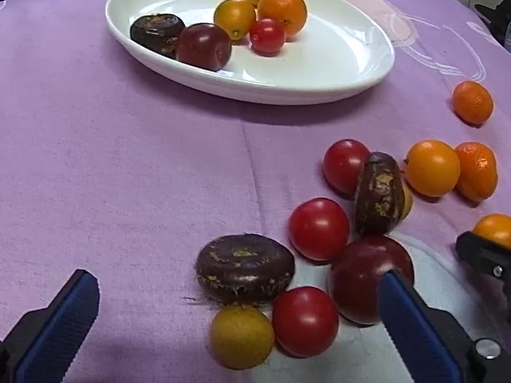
<question>Sliding the olive fruit at (237, 267) toward the dark red fruit at (357, 270)? Push it right or left, as the camera sees it?</question>
<answer>Right.</answer>
<question>To shove the dark red fruit at (357, 270) toward the middle of the image, which side of it do you press on, right or left?</question>
<answer>Right.</answer>
